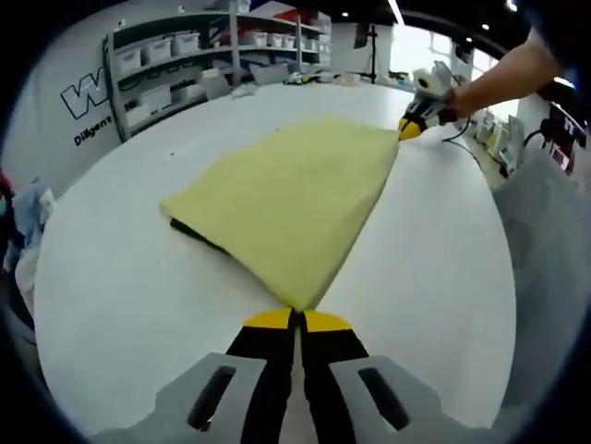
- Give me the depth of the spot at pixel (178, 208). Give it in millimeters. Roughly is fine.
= 197
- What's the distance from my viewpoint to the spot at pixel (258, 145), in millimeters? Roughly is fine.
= 298
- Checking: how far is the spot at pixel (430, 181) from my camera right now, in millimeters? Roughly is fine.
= 235
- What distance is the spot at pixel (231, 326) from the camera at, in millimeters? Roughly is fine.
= 115
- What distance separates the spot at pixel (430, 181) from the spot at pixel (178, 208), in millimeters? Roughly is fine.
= 336
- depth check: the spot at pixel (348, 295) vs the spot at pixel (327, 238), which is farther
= spot at pixel (327, 238)
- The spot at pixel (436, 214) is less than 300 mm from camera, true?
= yes
